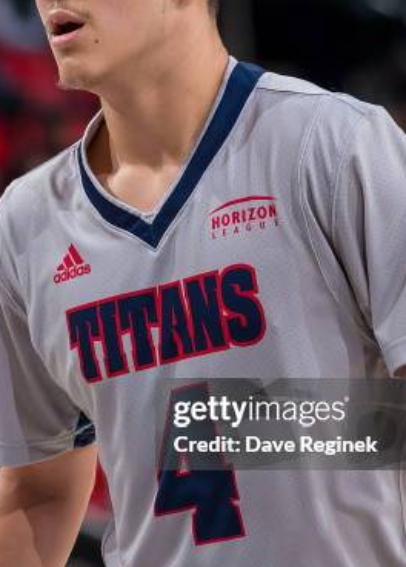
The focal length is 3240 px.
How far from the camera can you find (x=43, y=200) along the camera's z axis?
569 cm

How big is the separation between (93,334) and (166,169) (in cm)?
31

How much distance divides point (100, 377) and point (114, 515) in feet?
0.88

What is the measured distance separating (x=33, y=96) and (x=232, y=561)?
47.0 ft

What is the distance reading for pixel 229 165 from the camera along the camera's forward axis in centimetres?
526

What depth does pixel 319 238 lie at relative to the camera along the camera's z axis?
496cm

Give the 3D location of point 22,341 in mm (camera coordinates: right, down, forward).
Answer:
(-327, 106, 5875)

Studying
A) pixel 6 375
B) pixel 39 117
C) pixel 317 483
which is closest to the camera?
pixel 317 483

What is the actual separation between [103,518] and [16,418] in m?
7.76

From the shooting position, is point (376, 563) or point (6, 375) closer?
point (376, 563)

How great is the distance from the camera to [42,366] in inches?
233

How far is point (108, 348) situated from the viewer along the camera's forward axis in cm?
532

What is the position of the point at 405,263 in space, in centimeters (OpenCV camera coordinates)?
(30, -3, 477)

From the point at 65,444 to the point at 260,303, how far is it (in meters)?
1.04

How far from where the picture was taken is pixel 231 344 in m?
5.07

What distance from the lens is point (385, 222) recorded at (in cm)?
477

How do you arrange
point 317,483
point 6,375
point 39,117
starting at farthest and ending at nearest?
point 39,117
point 6,375
point 317,483

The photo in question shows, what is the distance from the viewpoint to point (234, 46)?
1984 cm

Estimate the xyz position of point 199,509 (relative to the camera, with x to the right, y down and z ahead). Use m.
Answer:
(-0.01, 0.36, 5.13)

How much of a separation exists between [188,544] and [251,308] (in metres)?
0.40

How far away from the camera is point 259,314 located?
5.04 meters

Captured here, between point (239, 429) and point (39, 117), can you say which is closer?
point (239, 429)
